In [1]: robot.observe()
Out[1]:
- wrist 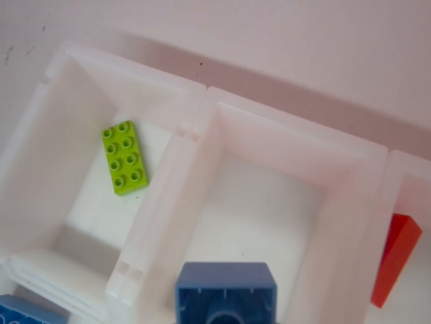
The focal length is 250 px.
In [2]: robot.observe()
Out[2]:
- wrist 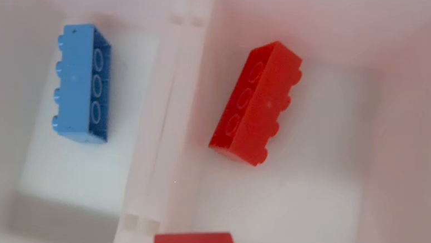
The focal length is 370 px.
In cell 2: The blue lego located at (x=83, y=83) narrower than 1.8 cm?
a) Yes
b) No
b
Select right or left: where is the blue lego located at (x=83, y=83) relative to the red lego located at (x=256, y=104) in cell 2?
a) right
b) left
b
